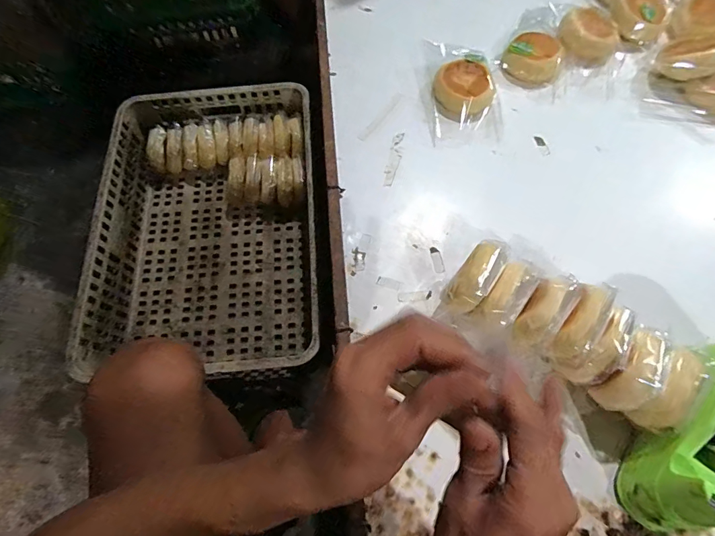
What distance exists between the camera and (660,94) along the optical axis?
653mm

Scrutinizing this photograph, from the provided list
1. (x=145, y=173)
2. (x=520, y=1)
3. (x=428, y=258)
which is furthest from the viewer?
(x=145, y=173)

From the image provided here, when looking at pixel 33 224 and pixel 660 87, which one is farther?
pixel 33 224

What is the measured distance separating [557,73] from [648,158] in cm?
19.4

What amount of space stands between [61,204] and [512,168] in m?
1.055

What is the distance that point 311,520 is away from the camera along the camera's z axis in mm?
439

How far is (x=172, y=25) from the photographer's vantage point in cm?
103.5

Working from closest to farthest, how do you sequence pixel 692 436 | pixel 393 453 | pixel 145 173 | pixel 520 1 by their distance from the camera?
pixel 393 453, pixel 692 436, pixel 520 1, pixel 145 173

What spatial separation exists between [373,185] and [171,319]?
50.2 centimetres

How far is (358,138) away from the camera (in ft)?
2.083

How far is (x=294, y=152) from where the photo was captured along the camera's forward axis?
87.6 centimetres

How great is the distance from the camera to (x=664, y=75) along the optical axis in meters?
0.651

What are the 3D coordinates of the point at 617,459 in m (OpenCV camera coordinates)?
(0.280, 0.207, 0.449)

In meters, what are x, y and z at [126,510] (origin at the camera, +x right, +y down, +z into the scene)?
(-0.159, 0.166, 0.274)

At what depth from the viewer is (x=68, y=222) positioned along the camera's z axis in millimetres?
1029

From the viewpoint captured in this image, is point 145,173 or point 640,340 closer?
point 640,340

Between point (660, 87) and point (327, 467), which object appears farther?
point (660, 87)

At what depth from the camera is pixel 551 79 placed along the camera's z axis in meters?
0.663

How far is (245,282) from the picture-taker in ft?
2.736

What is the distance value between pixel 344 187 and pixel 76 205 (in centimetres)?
84.5

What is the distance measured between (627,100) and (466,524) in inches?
27.62

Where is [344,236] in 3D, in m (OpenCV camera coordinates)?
(-0.019, -0.044, 0.559)

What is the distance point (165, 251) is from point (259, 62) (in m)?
0.623
